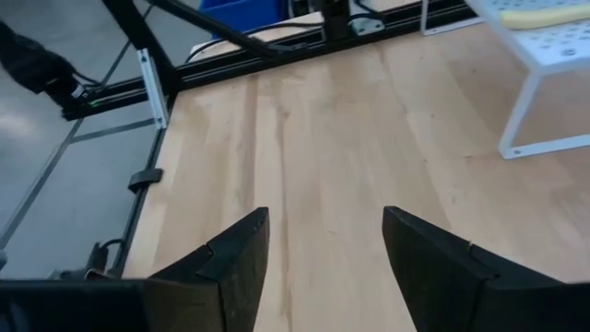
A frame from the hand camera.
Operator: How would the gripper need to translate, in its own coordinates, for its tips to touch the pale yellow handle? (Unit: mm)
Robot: 215 to the right, then 91 up, then 225 forward
